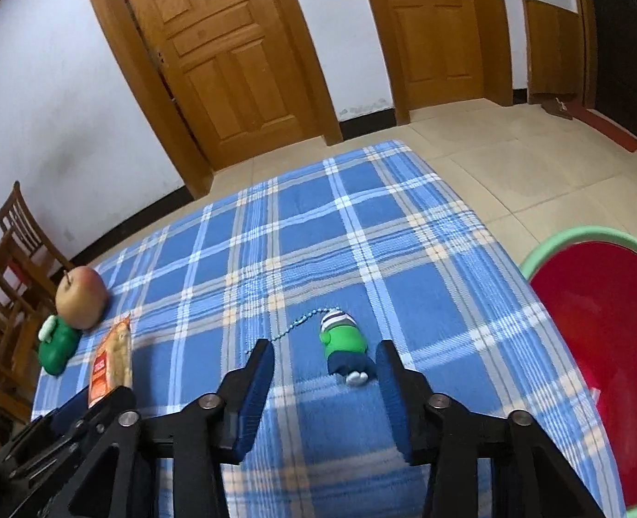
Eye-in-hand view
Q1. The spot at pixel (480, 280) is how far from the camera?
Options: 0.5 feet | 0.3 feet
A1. 0.5 feet

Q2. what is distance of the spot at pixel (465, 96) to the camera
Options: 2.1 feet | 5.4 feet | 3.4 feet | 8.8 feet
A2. 5.4 feet

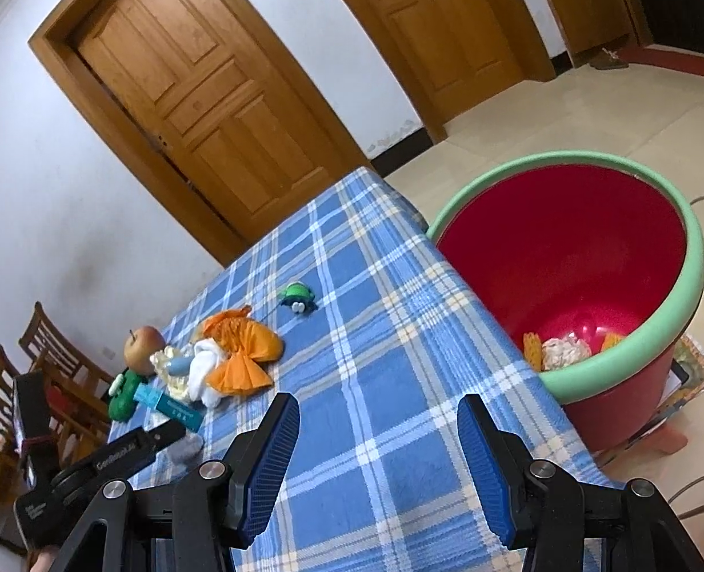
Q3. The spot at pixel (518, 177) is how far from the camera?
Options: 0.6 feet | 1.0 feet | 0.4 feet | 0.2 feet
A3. 1.0 feet

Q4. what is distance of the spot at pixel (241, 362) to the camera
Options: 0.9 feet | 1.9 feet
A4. 0.9 feet

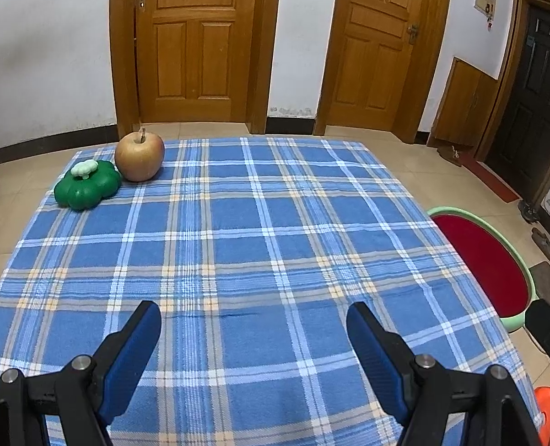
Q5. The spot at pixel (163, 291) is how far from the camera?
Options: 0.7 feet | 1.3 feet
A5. 0.7 feet

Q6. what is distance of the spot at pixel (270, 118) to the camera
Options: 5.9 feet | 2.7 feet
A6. 5.9 feet

